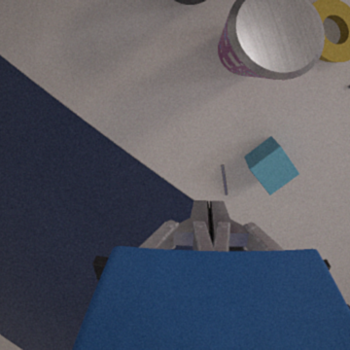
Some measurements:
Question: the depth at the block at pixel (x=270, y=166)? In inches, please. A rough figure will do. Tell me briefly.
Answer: Estimated at 9 inches.

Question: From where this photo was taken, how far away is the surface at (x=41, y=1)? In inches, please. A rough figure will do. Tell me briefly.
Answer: About 8 inches from the camera.

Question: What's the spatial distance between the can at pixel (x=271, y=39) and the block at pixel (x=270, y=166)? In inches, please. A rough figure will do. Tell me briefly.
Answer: About 6 inches, straight-line.

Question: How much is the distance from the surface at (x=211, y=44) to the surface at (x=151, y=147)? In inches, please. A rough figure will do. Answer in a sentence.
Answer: The distance is about 5 inches.

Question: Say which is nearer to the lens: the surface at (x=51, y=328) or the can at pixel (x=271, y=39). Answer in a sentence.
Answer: The can at pixel (x=271, y=39) is closer to the camera.

